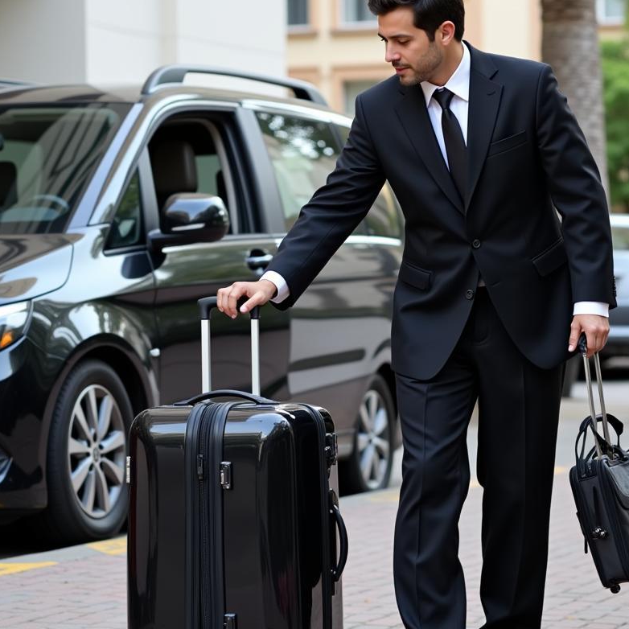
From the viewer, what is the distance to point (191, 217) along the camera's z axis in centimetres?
707

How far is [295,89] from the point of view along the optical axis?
9.18 m

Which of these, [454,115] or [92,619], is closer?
[454,115]

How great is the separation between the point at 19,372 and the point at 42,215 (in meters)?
0.93

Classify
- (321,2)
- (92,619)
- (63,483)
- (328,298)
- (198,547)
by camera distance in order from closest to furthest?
(198,547)
(92,619)
(63,483)
(328,298)
(321,2)

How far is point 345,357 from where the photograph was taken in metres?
8.42

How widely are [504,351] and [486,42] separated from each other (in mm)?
41061

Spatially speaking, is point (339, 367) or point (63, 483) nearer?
point (63, 483)

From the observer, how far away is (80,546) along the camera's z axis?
6876mm

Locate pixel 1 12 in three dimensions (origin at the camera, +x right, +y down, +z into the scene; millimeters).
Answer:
(-2512, -2422, 14093)

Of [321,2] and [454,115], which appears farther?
[321,2]

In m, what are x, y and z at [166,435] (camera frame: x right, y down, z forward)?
(-0.36, 0.30, 4.33)

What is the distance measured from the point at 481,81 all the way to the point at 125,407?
9.68 feet

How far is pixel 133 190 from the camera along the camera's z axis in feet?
24.3

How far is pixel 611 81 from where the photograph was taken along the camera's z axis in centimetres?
4193

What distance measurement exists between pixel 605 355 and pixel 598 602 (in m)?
13.0

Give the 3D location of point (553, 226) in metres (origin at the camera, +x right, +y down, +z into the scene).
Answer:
(0.64, -0.24, 4.72)

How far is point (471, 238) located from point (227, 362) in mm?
3007

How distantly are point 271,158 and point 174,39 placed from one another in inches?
282

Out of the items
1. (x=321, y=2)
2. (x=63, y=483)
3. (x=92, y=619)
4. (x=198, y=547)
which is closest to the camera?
(x=198, y=547)

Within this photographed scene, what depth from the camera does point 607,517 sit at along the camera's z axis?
14.7 feet

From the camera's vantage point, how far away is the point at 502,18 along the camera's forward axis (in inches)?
1773

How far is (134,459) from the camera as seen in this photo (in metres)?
4.41
